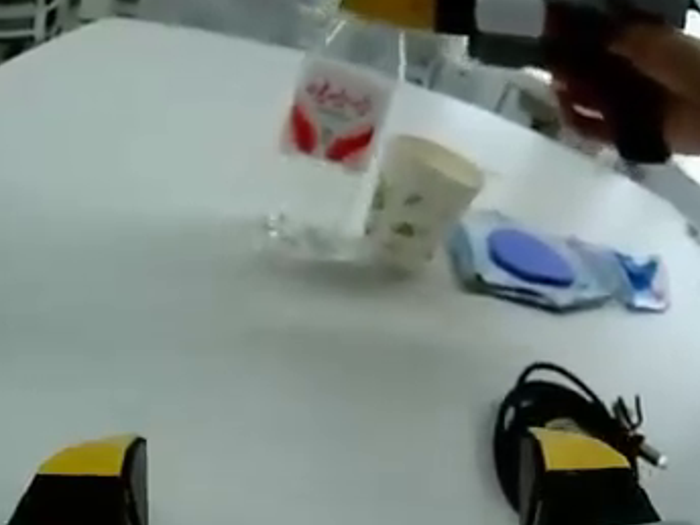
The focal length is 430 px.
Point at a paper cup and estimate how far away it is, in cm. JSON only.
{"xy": [420, 204], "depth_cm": 26.1}
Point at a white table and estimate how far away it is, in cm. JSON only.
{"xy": [33, 285], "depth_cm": 18.6}
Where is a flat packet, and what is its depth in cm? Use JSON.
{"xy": [552, 265], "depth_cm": 37.3}
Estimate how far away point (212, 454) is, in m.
0.153
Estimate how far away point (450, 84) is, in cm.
315.3
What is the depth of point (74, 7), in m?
3.471
